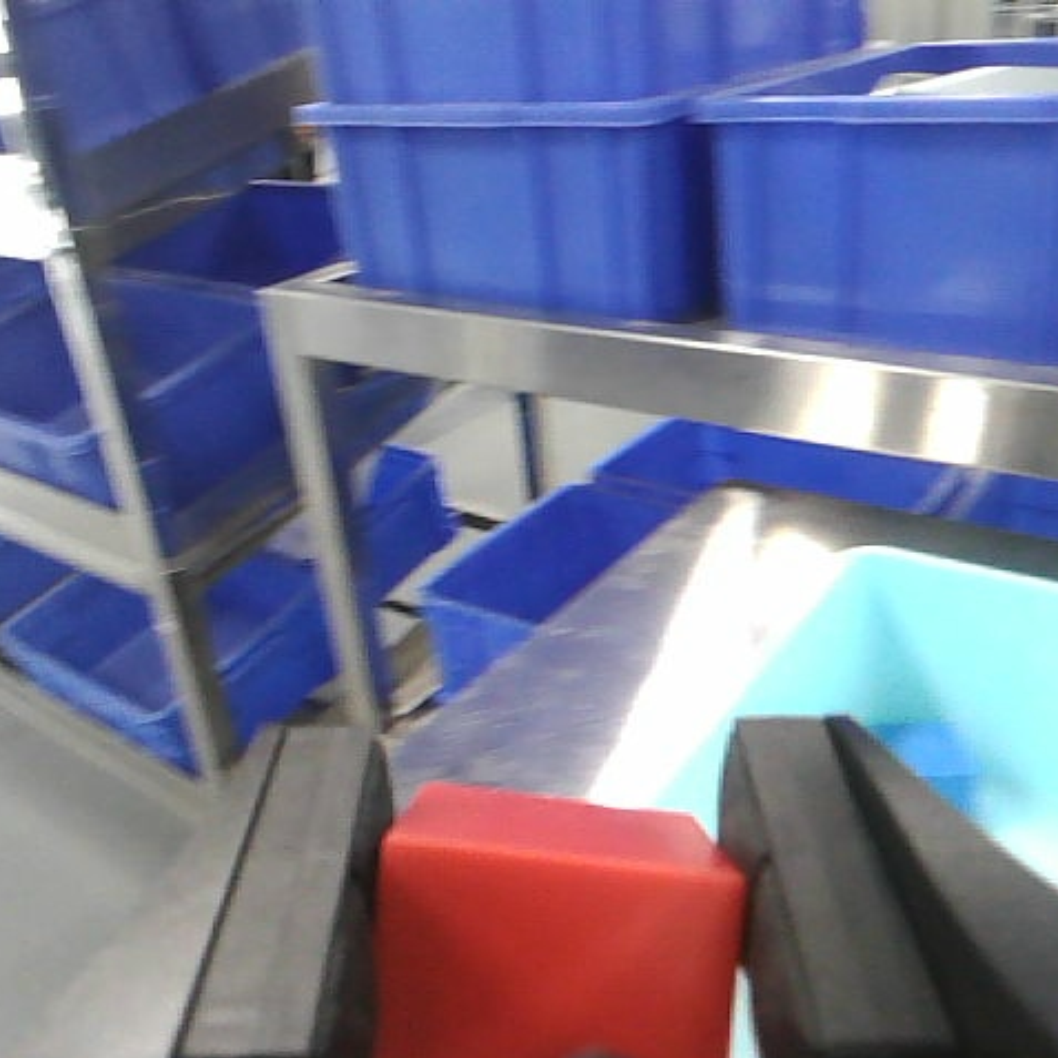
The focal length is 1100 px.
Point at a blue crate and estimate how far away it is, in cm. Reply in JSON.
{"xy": [573, 209], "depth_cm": 83.4}
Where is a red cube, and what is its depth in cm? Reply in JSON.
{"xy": [553, 930], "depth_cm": 9.7}
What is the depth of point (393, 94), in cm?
89.0
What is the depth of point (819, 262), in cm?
75.9
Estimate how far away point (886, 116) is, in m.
0.69
